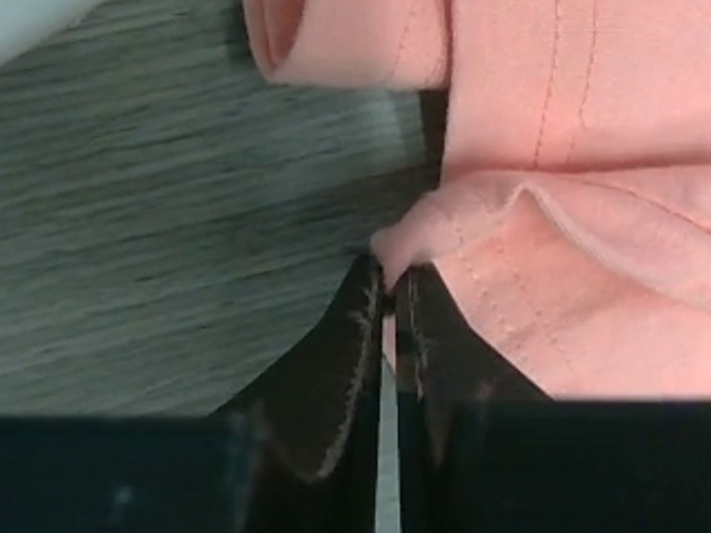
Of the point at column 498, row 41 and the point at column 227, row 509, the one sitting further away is the point at column 498, row 41.
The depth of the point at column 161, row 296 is 0.152 metres.
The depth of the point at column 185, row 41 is 0.142 metres.
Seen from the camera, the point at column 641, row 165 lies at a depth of 0.154 metres.
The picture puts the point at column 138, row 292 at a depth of 0.151 metres.
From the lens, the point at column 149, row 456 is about 0.035 metres away.
